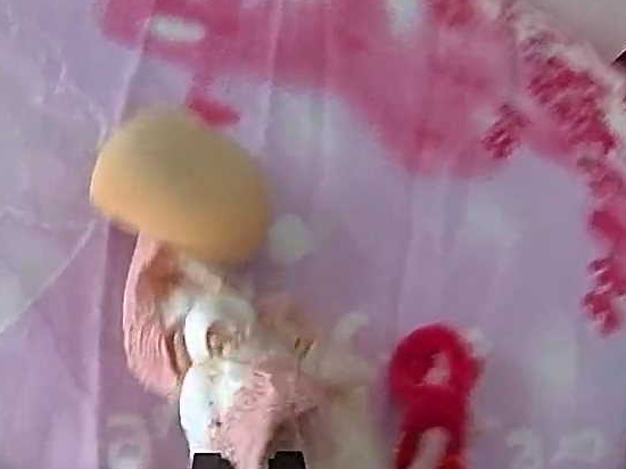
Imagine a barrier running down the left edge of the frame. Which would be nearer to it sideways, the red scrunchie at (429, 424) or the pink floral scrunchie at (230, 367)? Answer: the pink floral scrunchie
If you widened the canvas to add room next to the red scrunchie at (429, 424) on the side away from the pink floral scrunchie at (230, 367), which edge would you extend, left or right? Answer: right
